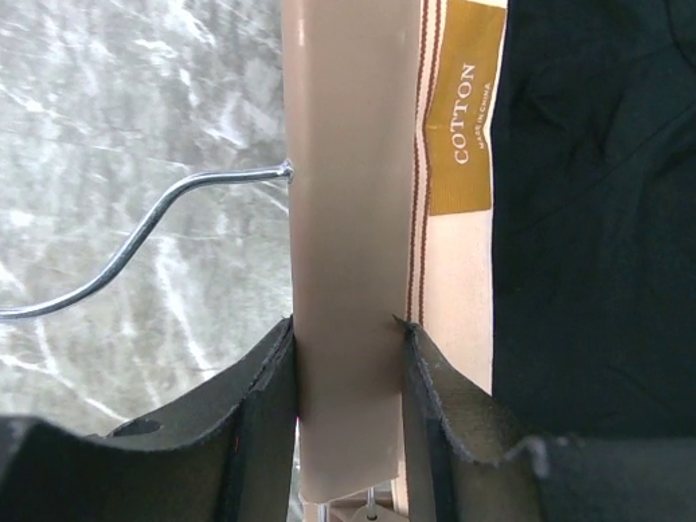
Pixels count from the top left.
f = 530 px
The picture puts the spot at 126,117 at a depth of twenty-five centimetres.
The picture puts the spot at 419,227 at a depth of fifteen centimetres.
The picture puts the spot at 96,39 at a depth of twenty-five centimetres.
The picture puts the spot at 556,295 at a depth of twenty-three centimetres.
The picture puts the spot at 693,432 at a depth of twenty-three centimetres.
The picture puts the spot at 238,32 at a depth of twenty-five centimetres.
